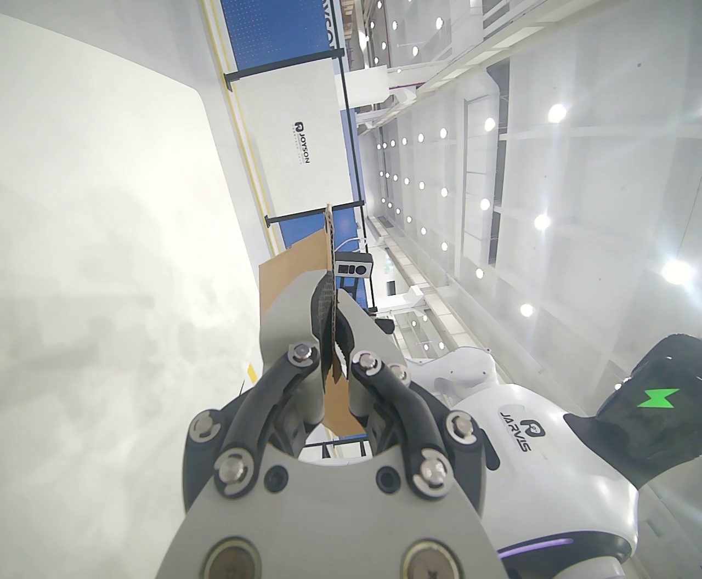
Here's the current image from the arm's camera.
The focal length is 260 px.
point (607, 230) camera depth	124.0 inches
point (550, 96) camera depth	132.9 inches
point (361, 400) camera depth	3.5 inches
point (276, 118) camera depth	104.8 inches
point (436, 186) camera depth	251.0 inches
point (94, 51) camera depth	10.7 inches
